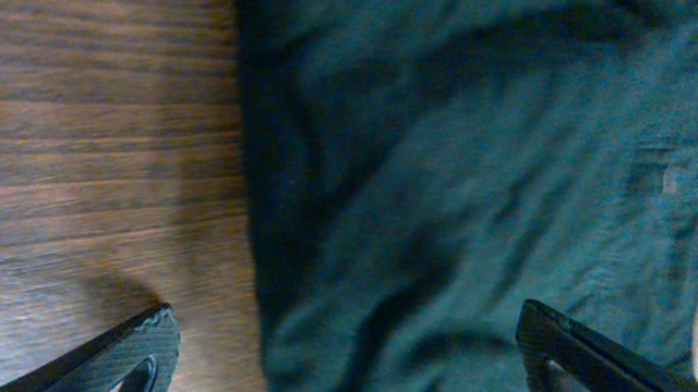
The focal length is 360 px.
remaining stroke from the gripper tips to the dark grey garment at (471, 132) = 6.8 centimeters.
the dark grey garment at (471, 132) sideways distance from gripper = Right: 4.9 centimeters.
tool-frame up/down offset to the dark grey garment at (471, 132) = Up: 3.3 centimeters.
